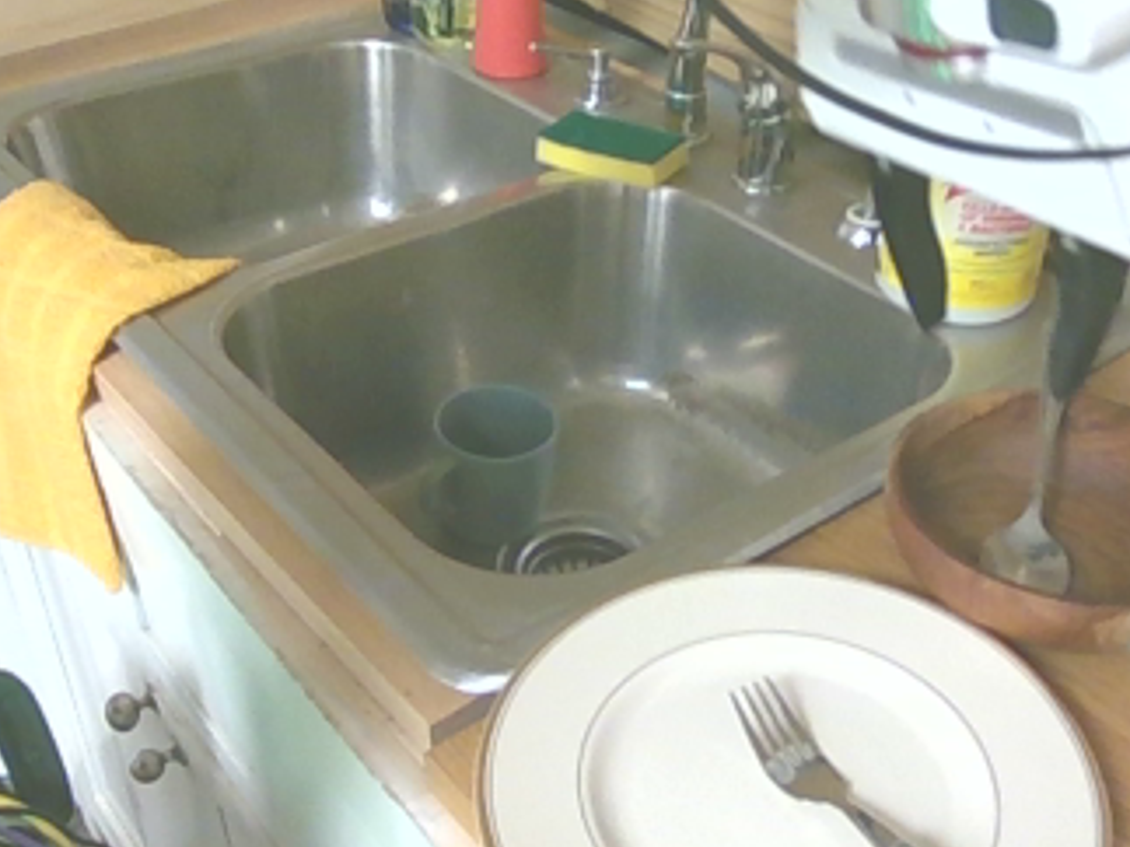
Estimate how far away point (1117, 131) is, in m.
0.472
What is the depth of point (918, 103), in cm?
56.6
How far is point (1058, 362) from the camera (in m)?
0.583
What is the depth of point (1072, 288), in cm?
55.2
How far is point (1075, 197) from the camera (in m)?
0.514
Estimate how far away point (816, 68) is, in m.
0.614
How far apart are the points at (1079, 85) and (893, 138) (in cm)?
12.3
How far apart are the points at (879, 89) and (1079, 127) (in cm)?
10.6
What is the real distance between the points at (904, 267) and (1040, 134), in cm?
13.7
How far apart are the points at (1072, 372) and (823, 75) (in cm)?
17.0
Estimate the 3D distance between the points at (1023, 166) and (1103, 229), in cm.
4.1
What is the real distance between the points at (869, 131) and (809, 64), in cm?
4.3
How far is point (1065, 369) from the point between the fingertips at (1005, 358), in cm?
5.3
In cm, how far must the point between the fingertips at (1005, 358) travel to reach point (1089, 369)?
5.3
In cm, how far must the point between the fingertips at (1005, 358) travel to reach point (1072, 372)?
5.6
